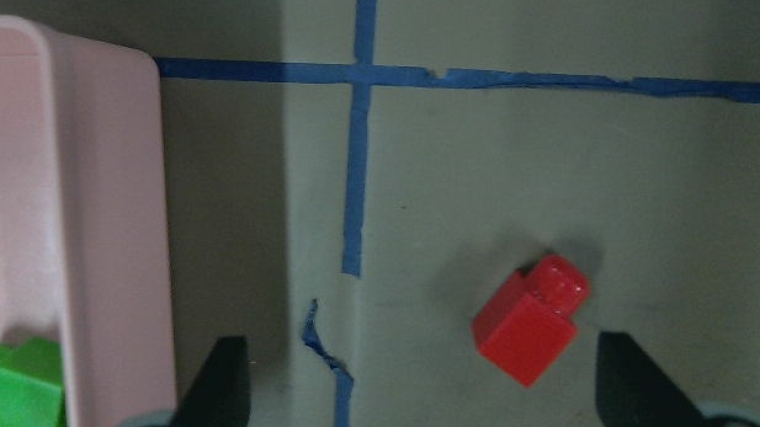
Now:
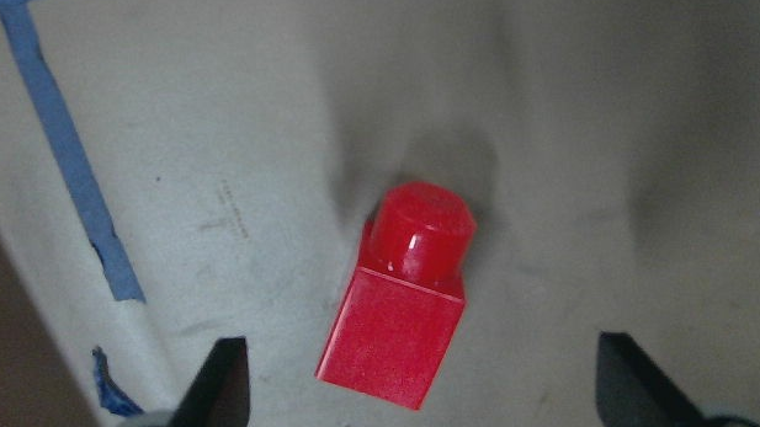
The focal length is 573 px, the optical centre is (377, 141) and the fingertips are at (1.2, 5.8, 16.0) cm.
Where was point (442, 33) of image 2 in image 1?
[598, 177]
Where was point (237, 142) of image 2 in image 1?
[455, 200]
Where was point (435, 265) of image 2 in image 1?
[566, 304]
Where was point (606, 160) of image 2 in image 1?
[666, 277]
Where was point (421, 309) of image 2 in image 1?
[552, 327]
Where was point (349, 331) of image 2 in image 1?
[507, 328]
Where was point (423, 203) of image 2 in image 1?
[565, 267]
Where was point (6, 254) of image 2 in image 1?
[286, 225]
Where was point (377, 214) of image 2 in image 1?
[536, 265]
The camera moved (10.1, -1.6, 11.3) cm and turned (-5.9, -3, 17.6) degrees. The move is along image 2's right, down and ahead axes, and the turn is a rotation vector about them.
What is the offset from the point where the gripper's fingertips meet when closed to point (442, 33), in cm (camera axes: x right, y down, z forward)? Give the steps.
In image 1: (598, 177)
Lens distortion: small
Without the rotation = (598, 177) rotated by (5.9, 3, -17.6) degrees = (625, 44)
Parallax in x = 625 - 442 = 183 px
Pixels from centre = 625 - 377 = 248 px
Depth = (focal length × move right - pixels from centre × move ahead) / parallax = (573 × 10.1 - 248 × 11.3) / 183 = (5787.3 - 2802.4) / 183 = 2984.9 / 183 = 16.3 cm
Right of the camera = (x - centre x) × depth / focal length = (442 - 377) × 16.3 / 573 = 1.8 cm
Down from the camera = (y - centre y) × depth / focal length = (33 - 141) × 16.3 / 573 = -3.1 cm
Offset = (right, down, depth) - fingertips = (1.8, -3.1, 16.3) - (1.2, 5.8, 16.0) = (0.6, -8.9, 0.3) cm
Between the fingers? no
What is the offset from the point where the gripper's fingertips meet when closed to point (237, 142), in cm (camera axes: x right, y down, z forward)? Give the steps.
In image 1: (455, 200)
Lens distortion: small
Without the rotation = (455, 200) rotated by (5.9, 3, -17.6) degrees = (490, 111)
Parallax in x = 490 - 237 = 253 px
Pixels from centre = 490 - 377 = 113 px
Depth = (focal length × move right - pixels from centre × move ahead) / parallax = (573 × 10.1 - 113 × 11.3) / 253 = (5787.3 - 1276.9) / 253 = 4510.4 / 253 = 17.8 cm
Right of the camera = (x - centre x) × depth / focal length = (237 - 377) × 17.8 / 573 = -4.3 cm
Down from the camera = (y - centre y) × depth / focal length = (142 - 141) × 17.8 / 573 = 0.0 cm
Offset = (right, down, depth) - fingertips = (-4.3, 0.0, 17.8) - (1.2, 5.8, 16.0) = (-5.5, -5.8, 1.8) cm
Between the fingers? no
